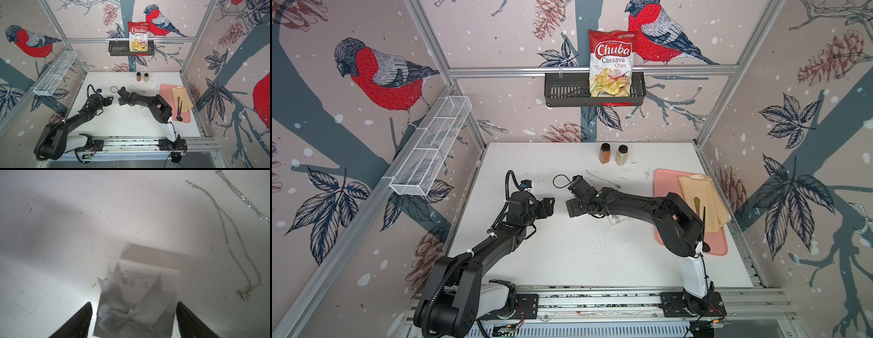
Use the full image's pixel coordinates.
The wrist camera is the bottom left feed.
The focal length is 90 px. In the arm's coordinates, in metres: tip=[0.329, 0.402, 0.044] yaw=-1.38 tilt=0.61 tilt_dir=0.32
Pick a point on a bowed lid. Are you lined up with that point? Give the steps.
Bowed lid: pixel (140, 286)
Spot straight below the gripper: (134, 306)
Offset right in the picture ~ 0.006 m
Offset up in the picture ~ 0.019 m
Picture right, in the arm's axes = (cos(yaw), sin(yaw)) = (cos(-1.38), sin(-1.38)) = (0.190, -0.982)
Picture up, in the arm's axes = (-sin(yaw), cos(yaw)) = (0.982, 0.190)
Move = offset right * picture right + offset up * picture up = 0.006 * (0.190, -0.982) + 0.019 * (0.982, 0.190) = (0.020, -0.002) m
Goal = tip + move = (0.329, 0.402) + (0.020, -0.002) = (0.349, 0.400) m
Distance to move = sqrt(0.020**2 + (-0.002)**2) = 0.02010 m
Lined up (within 0.02 m)? 0.02010 >= 0.02, so no
